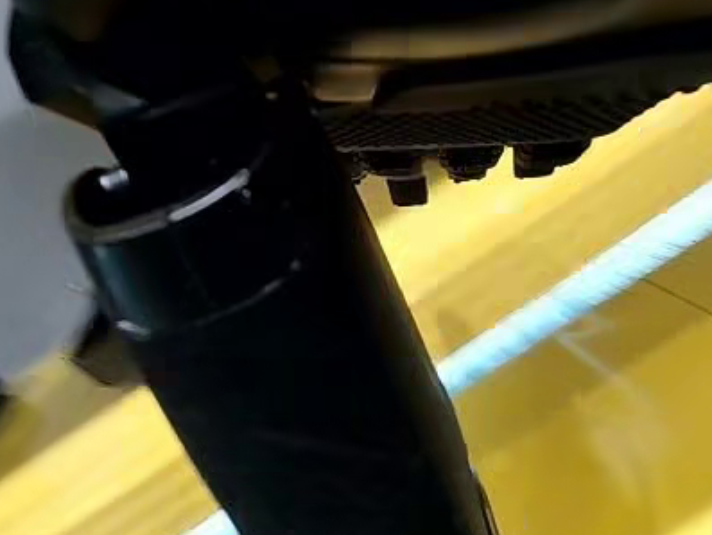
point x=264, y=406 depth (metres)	0.064
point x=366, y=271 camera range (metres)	0.065
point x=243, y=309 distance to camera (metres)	0.060
